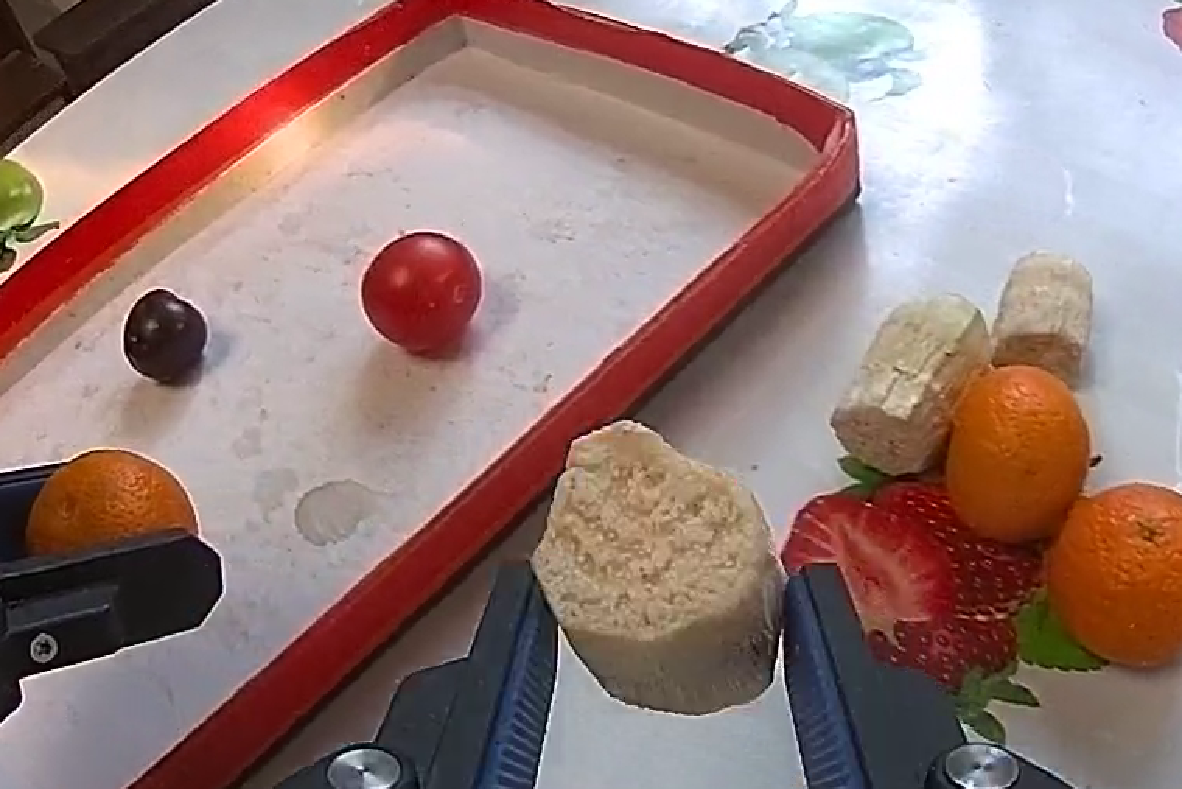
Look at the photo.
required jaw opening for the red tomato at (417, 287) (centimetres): 3.2
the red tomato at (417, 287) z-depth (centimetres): 24.3
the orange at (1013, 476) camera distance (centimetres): 17.9
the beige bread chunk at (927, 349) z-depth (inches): 7.9
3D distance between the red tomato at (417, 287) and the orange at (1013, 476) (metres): 0.153
